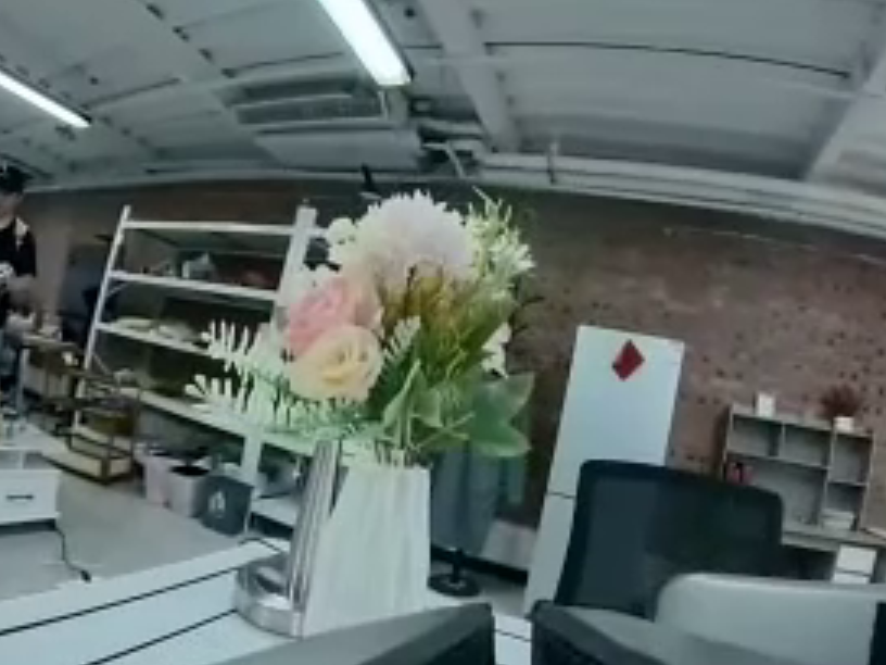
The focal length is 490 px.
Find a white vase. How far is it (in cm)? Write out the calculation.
Position in the image: (379, 532)
Edges: (320, 549), (428, 549)
Span in pixels = 428 − 320 = 108 px
Physical span ≈ 6.1 cm
Depth = focal length × physical span / span in pixels = 490 × 6.1 / 108 = 27.7 cm
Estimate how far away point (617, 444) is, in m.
2.243
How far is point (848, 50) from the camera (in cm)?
170.5
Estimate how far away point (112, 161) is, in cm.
400.1
